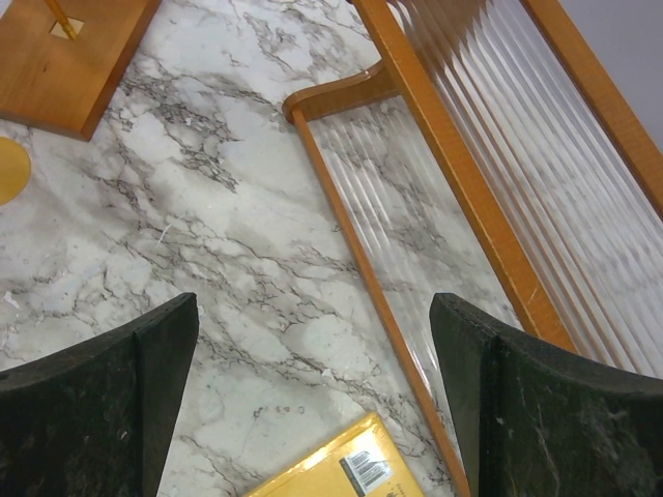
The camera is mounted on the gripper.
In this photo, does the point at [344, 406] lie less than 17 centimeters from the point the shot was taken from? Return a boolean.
false

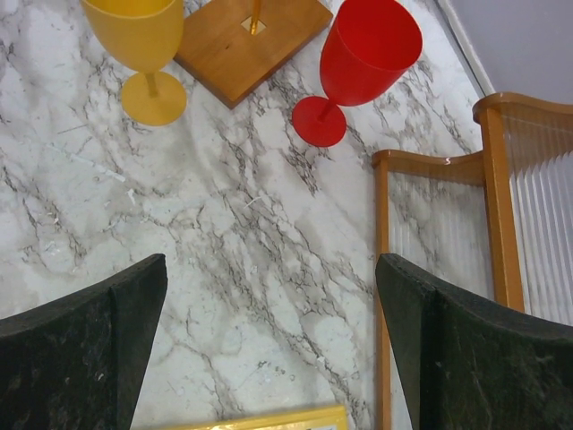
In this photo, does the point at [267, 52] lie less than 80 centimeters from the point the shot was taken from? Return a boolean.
true

